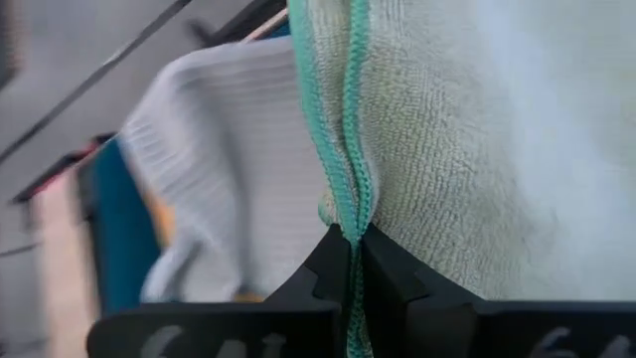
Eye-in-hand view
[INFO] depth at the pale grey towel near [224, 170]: 0.22 meters
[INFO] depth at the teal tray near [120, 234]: 0.24 meters
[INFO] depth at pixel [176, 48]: 1.60 meters
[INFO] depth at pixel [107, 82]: 1.78 meters
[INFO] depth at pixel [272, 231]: 0.22 meters
